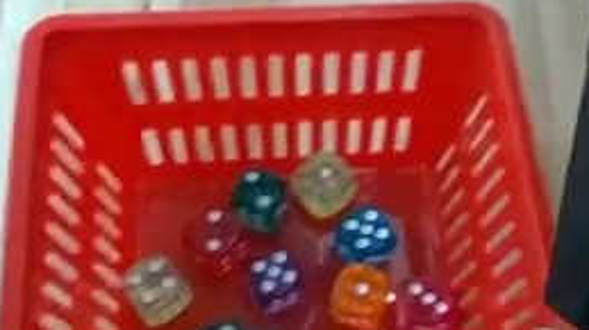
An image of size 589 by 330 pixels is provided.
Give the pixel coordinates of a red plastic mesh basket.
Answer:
[83, 221]

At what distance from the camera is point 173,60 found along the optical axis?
0.618 ft

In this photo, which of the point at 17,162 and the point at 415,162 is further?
the point at 415,162

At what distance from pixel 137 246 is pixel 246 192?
1.38 inches

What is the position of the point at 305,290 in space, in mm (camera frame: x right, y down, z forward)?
(3, 35, 202)

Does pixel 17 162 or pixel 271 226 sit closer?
pixel 17 162

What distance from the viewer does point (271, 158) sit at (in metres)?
0.217

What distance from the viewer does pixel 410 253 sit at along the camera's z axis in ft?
0.686

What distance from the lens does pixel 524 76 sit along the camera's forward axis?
24.1 cm

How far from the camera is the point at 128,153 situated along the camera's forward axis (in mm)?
210

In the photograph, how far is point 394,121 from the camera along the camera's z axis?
0.687ft

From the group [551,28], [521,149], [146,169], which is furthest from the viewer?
[551,28]

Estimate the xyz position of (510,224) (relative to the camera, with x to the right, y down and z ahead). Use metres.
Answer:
(0.050, 0.014, 0.166)

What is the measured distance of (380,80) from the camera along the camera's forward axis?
0.197m

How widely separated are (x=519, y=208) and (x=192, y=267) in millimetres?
93

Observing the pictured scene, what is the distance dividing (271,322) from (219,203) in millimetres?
40

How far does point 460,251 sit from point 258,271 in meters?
0.055

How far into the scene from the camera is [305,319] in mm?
199
